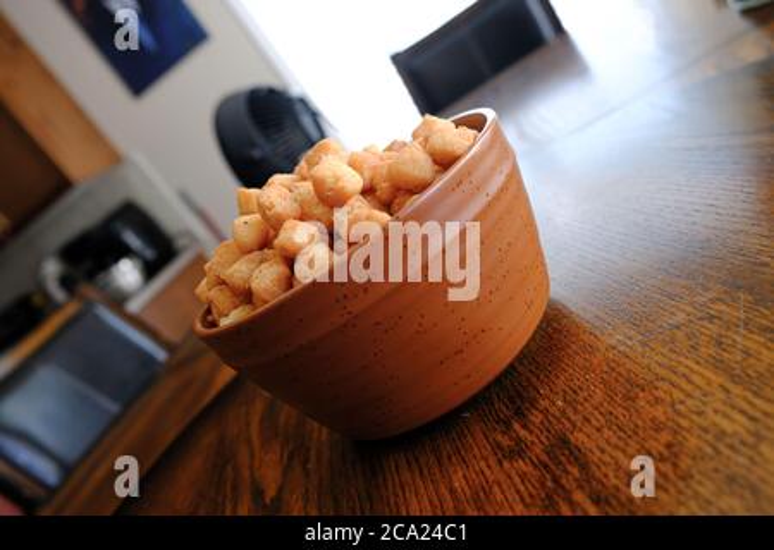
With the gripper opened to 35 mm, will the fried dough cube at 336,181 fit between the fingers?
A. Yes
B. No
A.
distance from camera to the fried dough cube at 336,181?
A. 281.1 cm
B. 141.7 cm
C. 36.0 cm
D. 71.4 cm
C.
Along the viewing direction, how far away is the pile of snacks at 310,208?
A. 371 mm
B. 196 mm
A.
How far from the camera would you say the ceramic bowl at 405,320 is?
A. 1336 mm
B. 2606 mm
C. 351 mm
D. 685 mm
C.
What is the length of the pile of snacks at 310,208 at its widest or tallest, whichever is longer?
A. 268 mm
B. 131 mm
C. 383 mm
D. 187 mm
B.
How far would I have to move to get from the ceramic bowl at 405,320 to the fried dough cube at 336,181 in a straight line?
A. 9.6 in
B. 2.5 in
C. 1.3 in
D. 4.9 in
B.
